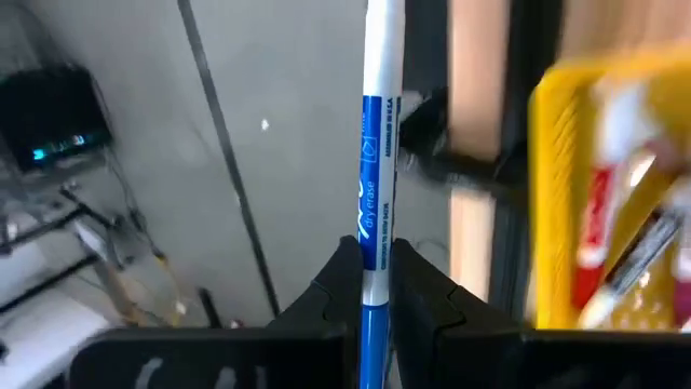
<question>Which one is farther, camera-wise: the blue marker located at (x=377, y=195) or the yellow basket located at (x=605, y=185)?</question>
<answer>yellow basket</answer>
<question>How far does the camera sit from pixel (x=217, y=223), in feet? A rough figure will do.</question>
<answer>6</answer>
<question>Need to know if pixel (x=424, y=329) is further from the camera than pixel (x=77, y=84). Write 1 for yes and 0 for no.</question>
<answer>0</answer>
